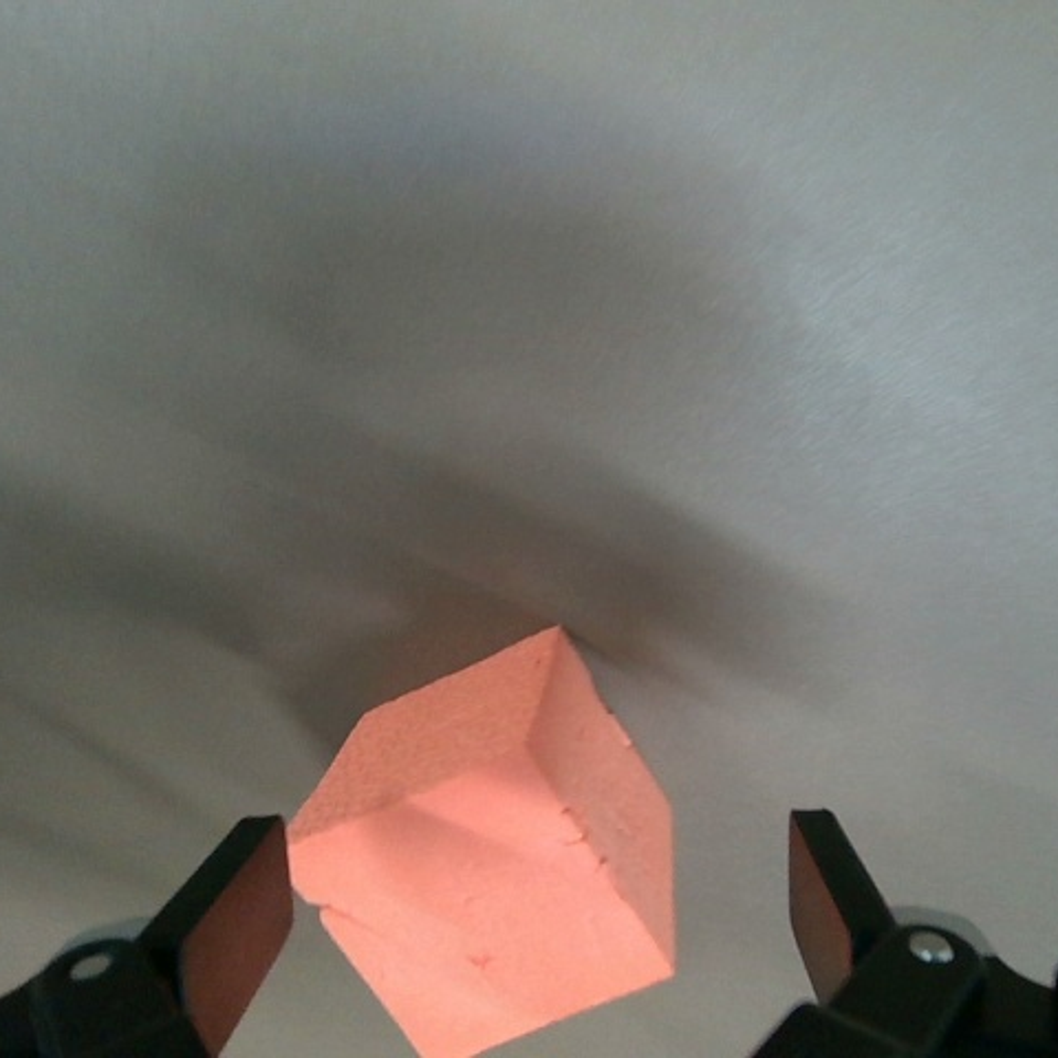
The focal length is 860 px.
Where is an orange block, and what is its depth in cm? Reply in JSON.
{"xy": [483, 836], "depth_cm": 15.7}
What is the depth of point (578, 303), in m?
0.198
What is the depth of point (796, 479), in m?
0.206
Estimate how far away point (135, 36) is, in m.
0.187
